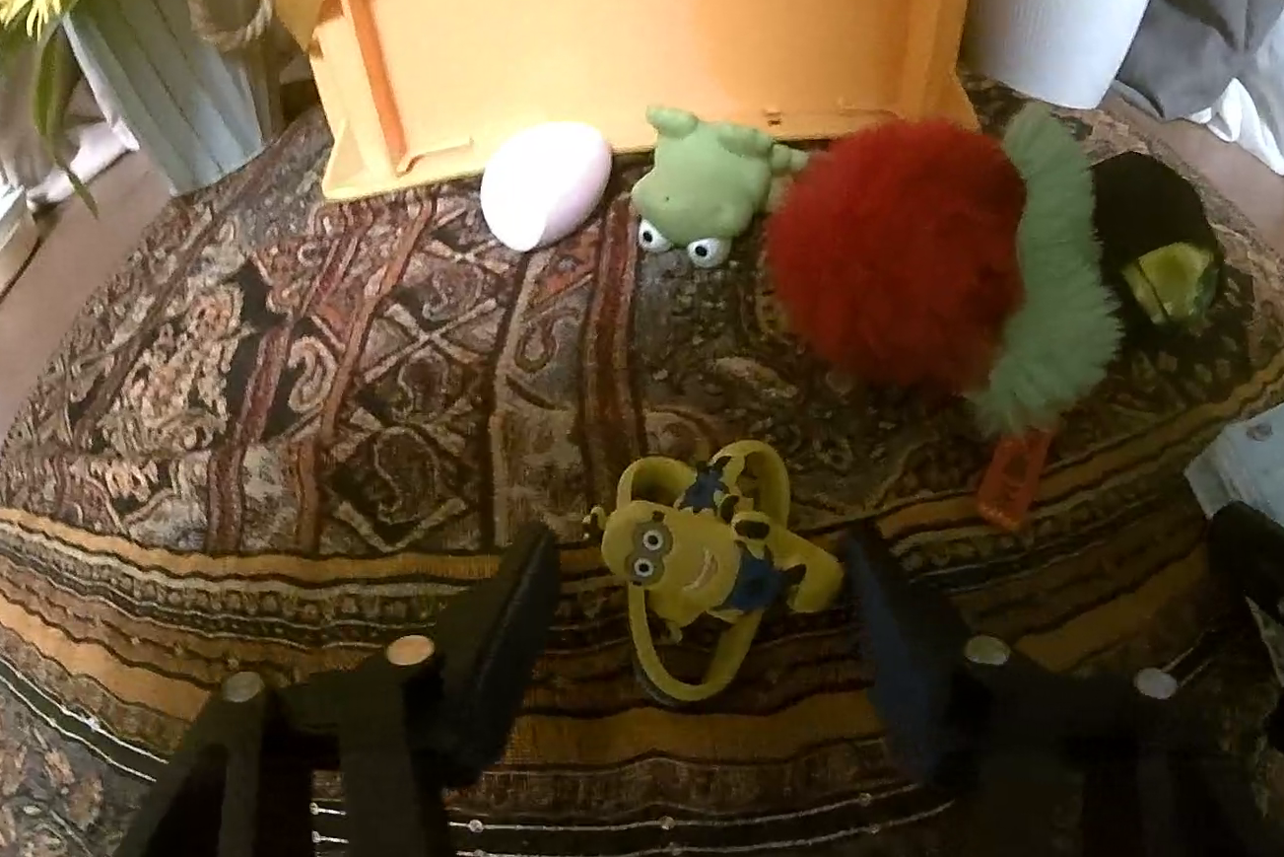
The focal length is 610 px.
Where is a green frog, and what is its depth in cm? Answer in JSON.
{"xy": [705, 188], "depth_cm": 18.0}
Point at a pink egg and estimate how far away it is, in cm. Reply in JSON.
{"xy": [547, 183], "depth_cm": 18.6}
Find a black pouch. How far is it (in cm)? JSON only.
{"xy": [1158, 262], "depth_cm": 12.9}
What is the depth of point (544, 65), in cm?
20.2
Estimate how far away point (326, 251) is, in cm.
20.4
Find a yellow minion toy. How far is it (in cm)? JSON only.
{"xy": [705, 563], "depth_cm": 9.8}
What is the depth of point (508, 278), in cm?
18.8
